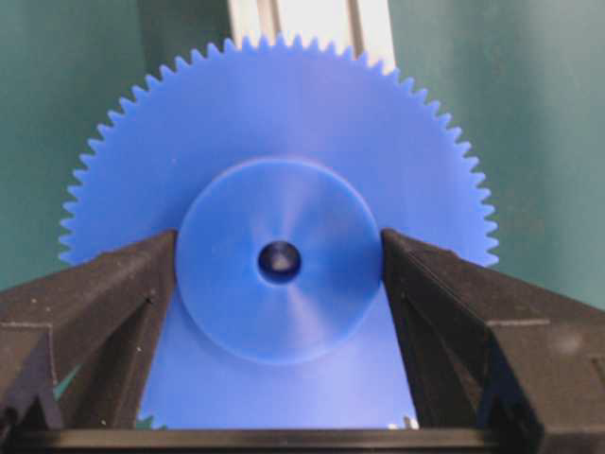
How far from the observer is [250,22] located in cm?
22.0

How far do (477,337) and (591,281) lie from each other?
6.57 inches

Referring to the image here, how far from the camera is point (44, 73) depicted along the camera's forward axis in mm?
265

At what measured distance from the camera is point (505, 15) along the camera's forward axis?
235 millimetres

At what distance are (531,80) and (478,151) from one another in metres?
0.034

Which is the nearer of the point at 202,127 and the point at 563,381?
the point at 563,381

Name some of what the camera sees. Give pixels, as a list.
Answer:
- large gear [285,124]

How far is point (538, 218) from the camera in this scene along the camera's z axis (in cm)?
24.0

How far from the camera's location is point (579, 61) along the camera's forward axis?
23.3 cm

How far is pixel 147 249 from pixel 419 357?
6.9cm

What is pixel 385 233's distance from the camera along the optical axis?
161 mm

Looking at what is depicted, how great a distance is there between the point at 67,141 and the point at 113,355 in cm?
15.8

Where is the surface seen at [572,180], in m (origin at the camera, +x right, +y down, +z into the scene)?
(0.111, -0.017, 0.237)

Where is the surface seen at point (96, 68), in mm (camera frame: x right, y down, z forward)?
(-85, -67, 261)

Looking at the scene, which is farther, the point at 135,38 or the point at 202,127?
the point at 135,38

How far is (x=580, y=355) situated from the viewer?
8.9 cm

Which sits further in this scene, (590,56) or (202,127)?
(590,56)

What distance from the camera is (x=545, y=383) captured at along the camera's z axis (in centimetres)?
8.5
